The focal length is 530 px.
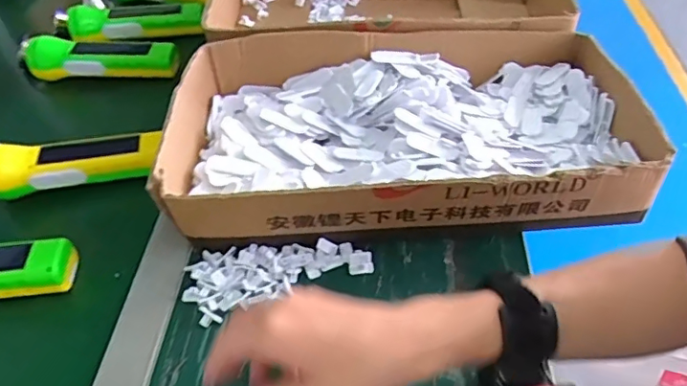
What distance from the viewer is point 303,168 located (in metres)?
0.493

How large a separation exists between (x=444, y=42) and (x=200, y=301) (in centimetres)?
37.3

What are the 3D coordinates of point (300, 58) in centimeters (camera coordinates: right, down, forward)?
(-4.5, -14.4, 58.3)

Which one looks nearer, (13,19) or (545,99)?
(545,99)

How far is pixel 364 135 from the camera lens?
54.1 centimetres

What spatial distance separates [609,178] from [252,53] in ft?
1.221

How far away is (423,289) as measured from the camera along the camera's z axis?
1.483 feet

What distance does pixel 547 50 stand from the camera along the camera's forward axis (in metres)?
0.598

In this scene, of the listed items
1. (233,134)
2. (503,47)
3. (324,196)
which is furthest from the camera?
(503,47)

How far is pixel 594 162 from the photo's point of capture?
0.475m

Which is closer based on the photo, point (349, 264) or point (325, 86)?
point (349, 264)

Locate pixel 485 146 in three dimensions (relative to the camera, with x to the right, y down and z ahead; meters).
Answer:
(0.131, -0.043, 0.485)

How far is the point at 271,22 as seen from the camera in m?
0.726

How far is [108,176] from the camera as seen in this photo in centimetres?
54.6

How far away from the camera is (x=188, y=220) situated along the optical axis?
0.445 meters

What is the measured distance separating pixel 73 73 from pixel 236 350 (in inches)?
19.00

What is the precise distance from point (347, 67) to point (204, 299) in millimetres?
280

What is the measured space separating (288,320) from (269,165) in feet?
0.680

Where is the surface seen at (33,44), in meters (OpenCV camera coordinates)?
(-0.369, -0.178, 0.673)

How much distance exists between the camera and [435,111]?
51.8 cm

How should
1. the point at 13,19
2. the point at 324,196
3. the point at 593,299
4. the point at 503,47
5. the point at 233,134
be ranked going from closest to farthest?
the point at 593,299, the point at 324,196, the point at 233,134, the point at 503,47, the point at 13,19

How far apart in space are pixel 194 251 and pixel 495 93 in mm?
357

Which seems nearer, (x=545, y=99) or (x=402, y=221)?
(x=402, y=221)
